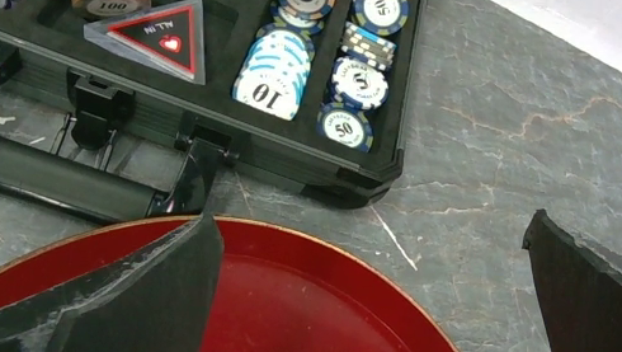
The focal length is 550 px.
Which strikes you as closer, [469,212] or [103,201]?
[103,201]

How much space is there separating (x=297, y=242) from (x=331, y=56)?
12.3 cm

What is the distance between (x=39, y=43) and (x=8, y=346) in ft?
0.838

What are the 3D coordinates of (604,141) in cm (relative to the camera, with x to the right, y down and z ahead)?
(27.5, -3.2, 48.2)

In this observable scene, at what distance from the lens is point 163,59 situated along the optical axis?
31.4 cm

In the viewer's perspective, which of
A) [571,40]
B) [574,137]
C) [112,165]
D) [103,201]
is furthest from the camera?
[571,40]

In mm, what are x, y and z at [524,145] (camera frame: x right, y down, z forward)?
(181, -26, 443)

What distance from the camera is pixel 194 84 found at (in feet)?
1.006

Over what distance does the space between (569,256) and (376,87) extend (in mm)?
256

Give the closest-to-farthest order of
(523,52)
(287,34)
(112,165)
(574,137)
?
(112,165), (287,34), (574,137), (523,52)

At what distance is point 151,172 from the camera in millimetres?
328

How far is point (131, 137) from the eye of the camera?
0.336 metres

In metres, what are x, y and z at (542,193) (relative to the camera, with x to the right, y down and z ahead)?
(0.186, 0.014, 0.420)

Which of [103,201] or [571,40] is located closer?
[103,201]

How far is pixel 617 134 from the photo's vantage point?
1.623 ft

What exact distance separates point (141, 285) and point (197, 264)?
3.0cm

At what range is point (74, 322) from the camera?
8.4 cm

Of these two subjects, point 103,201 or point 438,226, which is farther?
point 438,226

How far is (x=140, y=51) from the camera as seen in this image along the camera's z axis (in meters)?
0.313

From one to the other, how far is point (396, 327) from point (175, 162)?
0.161 meters

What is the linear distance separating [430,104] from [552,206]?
0.415ft

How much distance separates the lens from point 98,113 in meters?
0.300

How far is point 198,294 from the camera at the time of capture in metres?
0.135
